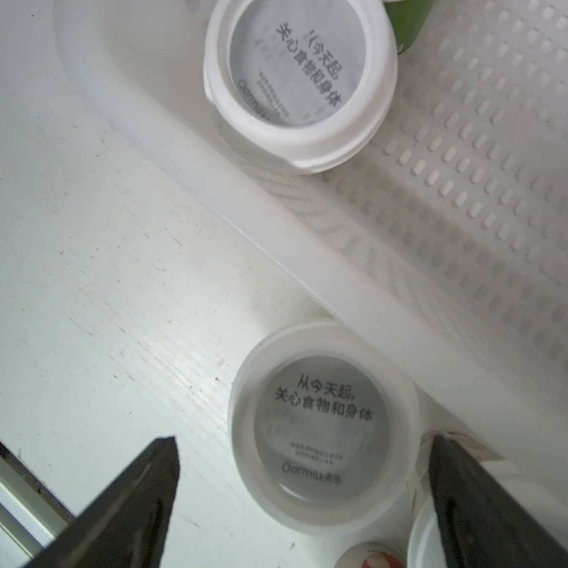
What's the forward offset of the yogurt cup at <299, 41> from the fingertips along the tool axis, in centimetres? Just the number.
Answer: 8.5
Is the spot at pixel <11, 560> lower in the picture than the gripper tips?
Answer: yes
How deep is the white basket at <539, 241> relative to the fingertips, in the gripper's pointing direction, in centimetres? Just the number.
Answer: 11.3
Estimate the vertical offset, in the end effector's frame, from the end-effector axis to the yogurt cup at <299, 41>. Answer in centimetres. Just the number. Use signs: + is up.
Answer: 10.2
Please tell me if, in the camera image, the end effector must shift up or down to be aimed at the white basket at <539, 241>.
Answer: up
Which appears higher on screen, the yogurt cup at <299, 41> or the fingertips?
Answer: the yogurt cup at <299, 41>
